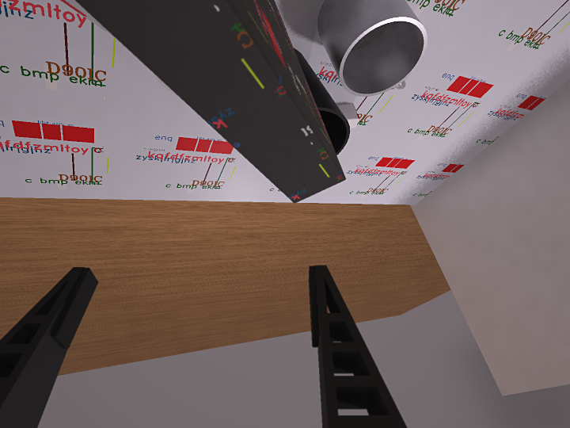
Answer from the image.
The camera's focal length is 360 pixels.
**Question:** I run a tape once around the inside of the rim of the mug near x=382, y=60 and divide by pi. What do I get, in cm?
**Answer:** 7.0 centimeters.

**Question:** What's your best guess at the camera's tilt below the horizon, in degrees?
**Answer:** 28°.

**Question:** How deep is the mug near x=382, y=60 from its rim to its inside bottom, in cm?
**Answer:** 6.0 centimeters.

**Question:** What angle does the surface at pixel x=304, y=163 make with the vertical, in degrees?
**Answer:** 90°.

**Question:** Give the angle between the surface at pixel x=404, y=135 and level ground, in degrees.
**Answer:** 0°.

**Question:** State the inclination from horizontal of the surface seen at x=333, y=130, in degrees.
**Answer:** 82°.

